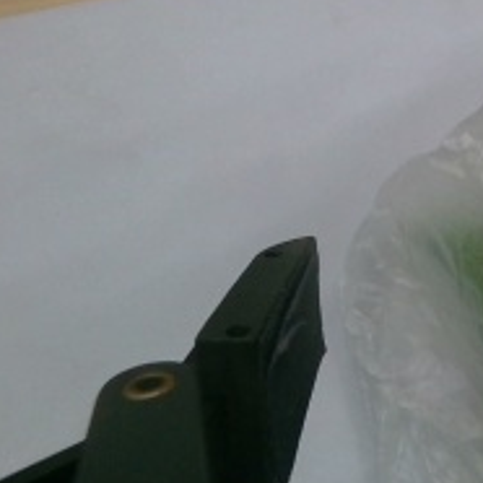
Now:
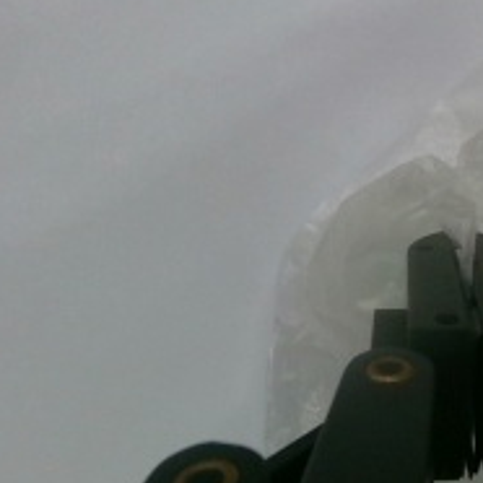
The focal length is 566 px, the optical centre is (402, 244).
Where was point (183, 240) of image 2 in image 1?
[293, 210]
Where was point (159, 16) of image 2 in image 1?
[276, 66]
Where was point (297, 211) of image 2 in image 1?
[374, 194]
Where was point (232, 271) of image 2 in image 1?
[328, 232]
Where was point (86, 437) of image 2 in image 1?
hidden
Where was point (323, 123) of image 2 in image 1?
[392, 137]
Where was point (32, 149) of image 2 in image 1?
[189, 147]
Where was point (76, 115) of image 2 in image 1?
[219, 127]
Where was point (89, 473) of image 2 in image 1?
hidden
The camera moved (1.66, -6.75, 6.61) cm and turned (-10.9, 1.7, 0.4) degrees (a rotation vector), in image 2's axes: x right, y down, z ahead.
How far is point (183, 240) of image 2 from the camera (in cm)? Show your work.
In image 1: (293, 210)
Lens distortion: small
With the camera's turn undone = (293, 210) rotated by (10.9, -1.7, -0.4) degrees = (271, 100)
Shift in y = 100 − 240 = -140 px
Pixels from centre = 100 − 244 = -144 px
Depth = (focal length × move down − pixels from centre × move ahead) ÷ shift = (566 × (-6.75) − (-144) × 6.61) ÷ (-140) = (-3820.5 − (-951.84)) ÷ (-140) = -2868.66 ÷ (-140) = 20.5 cm
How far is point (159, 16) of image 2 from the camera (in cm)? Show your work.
In image 1: (276, 66)
Lens distortion: small
With the camera's turn undone = (276, 66) rotated by (10.9, -1.7, -0.4) degrees = (245, -62)
Shift in x = 245 − 159 = 86 px
Pixels from centre = 245 − 402 = -157 px
Depth = (focal length × move right − pixels from centre × move ahead) ÷ shift = (566 × 1.66 − (-157) × 6.61) ÷ 86 = (939.56 − (-1037.77)) ÷ 86 = 1977.33 ÷ 86 = 23.0 cm
